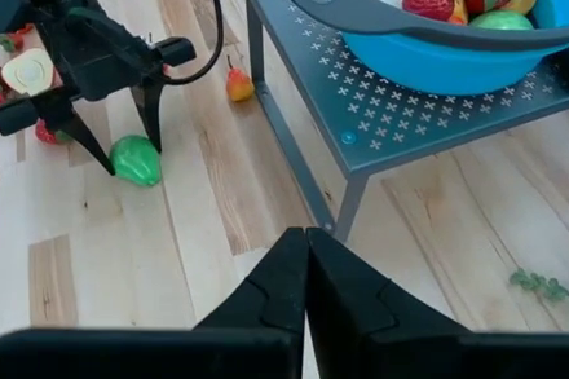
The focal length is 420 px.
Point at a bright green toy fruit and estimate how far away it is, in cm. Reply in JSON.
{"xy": [133, 155], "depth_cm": 40.3}
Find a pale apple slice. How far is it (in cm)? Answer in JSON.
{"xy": [27, 73], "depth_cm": 46.5}
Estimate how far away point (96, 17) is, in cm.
33.0
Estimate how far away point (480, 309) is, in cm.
33.8
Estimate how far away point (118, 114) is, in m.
0.463
